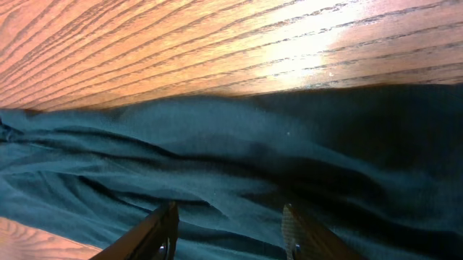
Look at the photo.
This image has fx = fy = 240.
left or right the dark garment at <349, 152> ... right
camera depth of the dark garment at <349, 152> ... 125 mm
